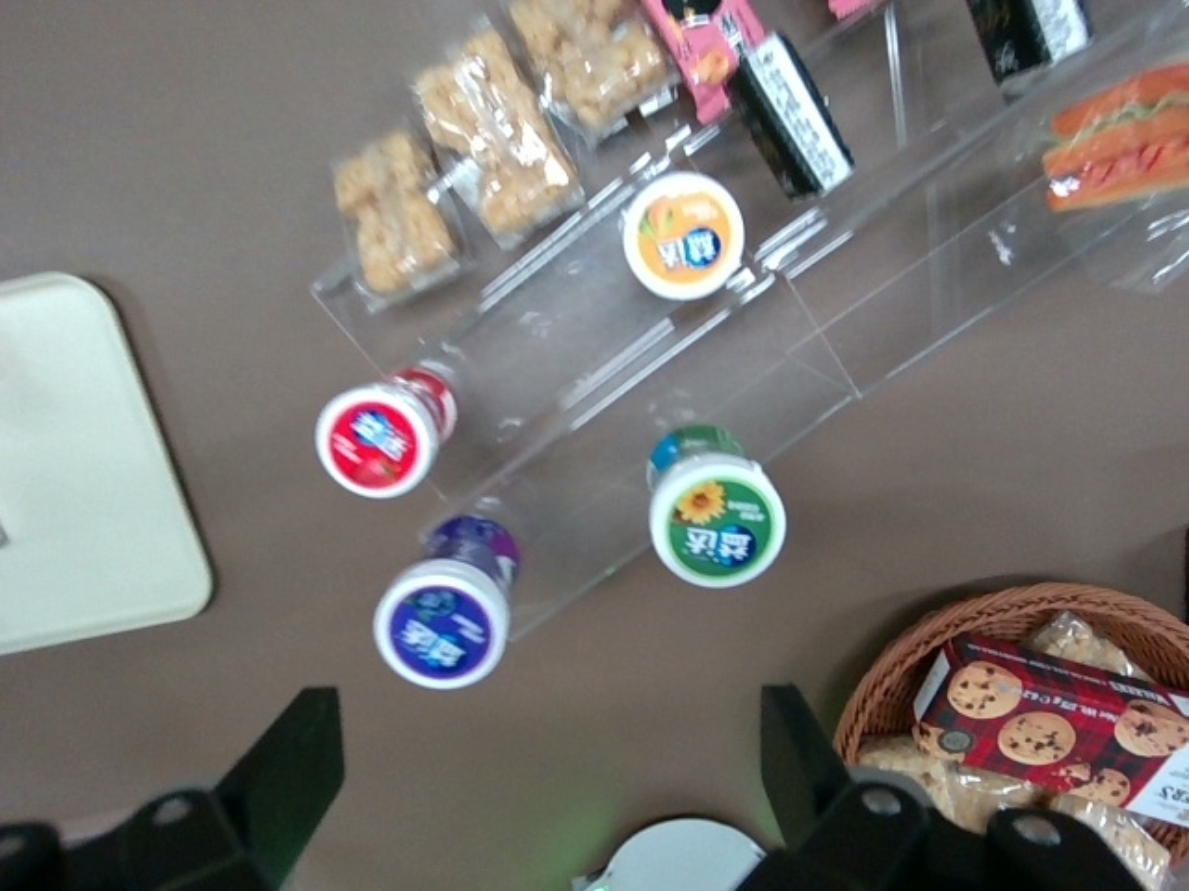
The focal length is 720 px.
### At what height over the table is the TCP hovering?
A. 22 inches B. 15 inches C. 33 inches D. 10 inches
B

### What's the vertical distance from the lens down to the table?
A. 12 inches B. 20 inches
B

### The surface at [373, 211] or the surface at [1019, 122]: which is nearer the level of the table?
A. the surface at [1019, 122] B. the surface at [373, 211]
B

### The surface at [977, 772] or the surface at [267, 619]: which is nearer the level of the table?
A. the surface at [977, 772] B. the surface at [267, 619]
B

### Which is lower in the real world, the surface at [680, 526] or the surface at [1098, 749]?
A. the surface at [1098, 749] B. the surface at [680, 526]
A

